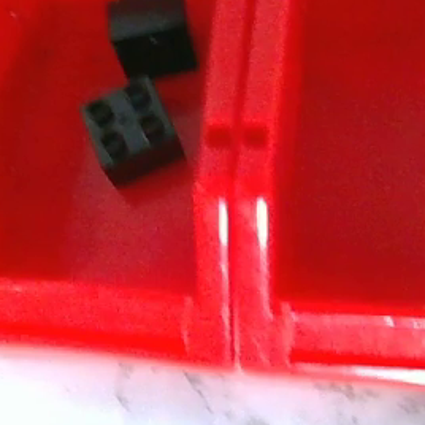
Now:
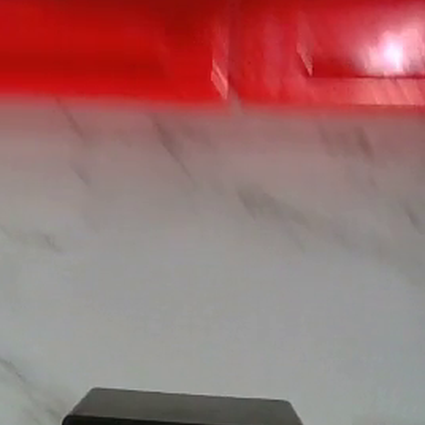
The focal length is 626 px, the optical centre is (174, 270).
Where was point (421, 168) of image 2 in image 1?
[394, 407]
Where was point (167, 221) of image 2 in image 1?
out of view
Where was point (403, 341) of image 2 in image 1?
out of view
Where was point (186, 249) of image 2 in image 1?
out of view
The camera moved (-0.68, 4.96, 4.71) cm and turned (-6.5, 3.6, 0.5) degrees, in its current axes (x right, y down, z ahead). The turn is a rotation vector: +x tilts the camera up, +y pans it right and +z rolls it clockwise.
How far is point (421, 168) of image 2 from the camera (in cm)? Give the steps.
Match in image 1: (394, 407)
Lens distortion: small
With the camera's turn undone = (394, 407) rotated by (6.5, -3.6, -0.5) degrees = (348, 330)
Parallax in y = 330 - 168 = 162 px
Pixels from centre = 330 - 270 = 60 px
Depth = (focal length × move down - pixels from centre × move ahead) / parallax = (626 × 4.96 - 60 × 4.71) / 162 = (3104.96 - 282.6) / 162 = 2822.36 / 162 = 17.4 cm
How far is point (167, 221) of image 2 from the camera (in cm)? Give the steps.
Match in image 1: out of view, so can't triangulate
Depth by eye ≈ 18.1 cm
